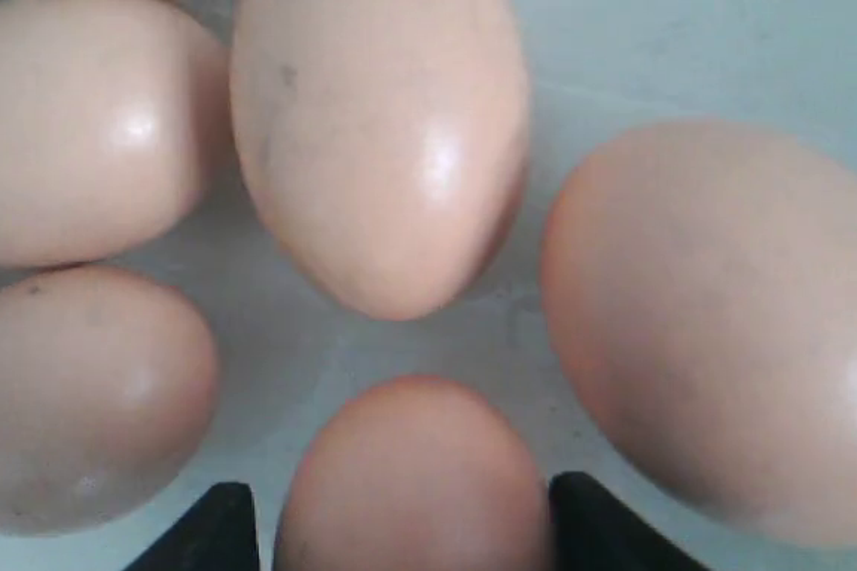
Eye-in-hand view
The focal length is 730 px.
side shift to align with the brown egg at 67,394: Left 4.7 cm.
